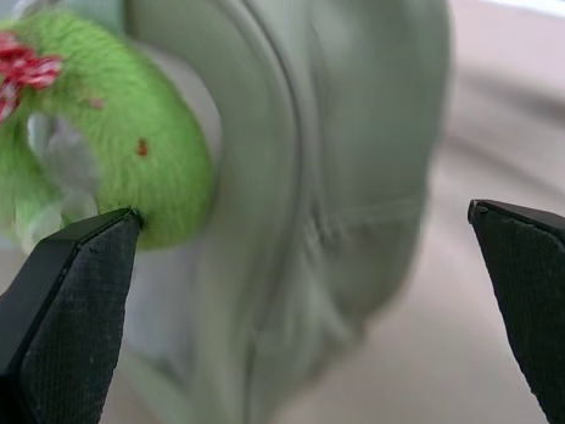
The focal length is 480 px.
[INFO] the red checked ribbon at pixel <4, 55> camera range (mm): 94
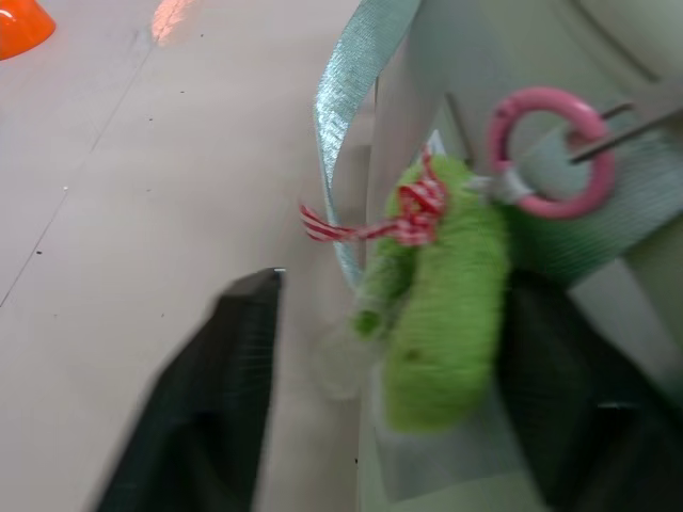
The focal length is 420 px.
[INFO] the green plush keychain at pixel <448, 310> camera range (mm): 72
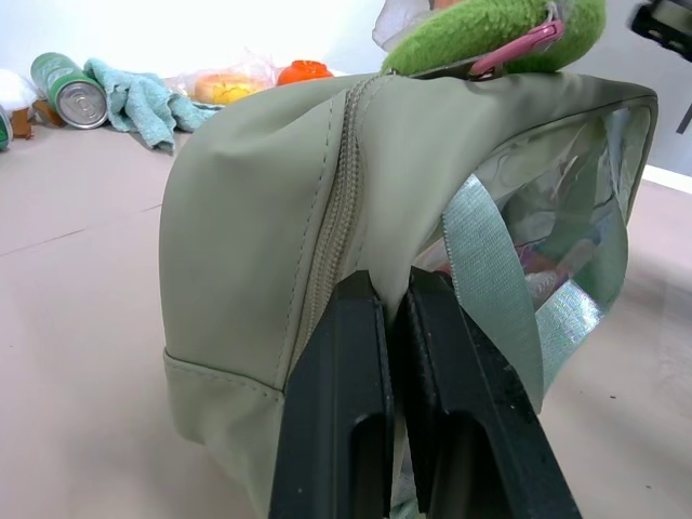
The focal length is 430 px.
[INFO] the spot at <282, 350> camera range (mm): 118
